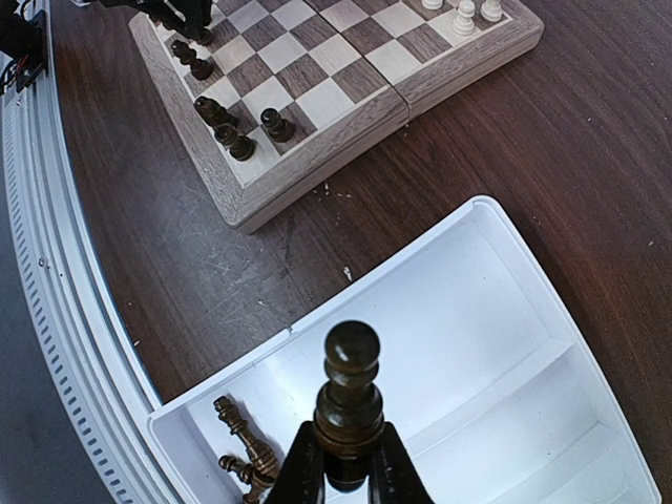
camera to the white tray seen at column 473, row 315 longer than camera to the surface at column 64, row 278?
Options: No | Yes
No
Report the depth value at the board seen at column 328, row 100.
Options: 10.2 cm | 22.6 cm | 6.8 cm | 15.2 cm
22.6 cm
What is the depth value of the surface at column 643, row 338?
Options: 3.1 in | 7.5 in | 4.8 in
7.5 in
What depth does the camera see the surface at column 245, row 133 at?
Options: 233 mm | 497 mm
233 mm
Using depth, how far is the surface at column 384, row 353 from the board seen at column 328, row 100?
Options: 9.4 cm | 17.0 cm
17.0 cm
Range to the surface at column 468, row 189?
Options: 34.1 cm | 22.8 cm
22.8 cm
